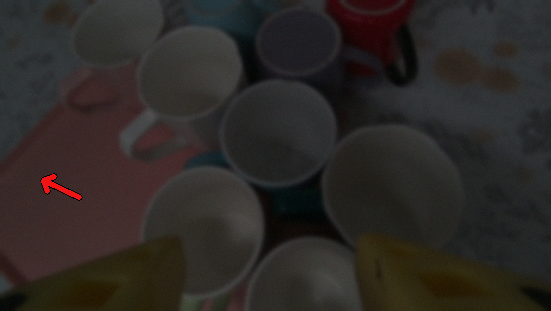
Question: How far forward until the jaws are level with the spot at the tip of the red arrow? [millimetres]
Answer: Close to 240mm.

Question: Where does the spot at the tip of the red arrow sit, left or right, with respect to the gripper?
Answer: Left, judging by the image.

